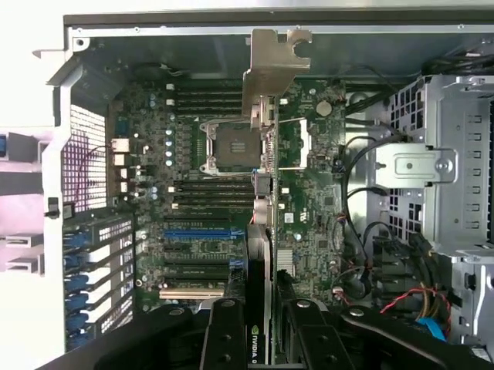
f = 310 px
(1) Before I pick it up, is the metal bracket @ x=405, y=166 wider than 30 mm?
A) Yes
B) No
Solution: A)
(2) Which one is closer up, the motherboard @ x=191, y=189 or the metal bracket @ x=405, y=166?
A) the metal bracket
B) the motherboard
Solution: A)
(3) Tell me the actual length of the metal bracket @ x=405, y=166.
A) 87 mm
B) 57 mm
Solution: A)
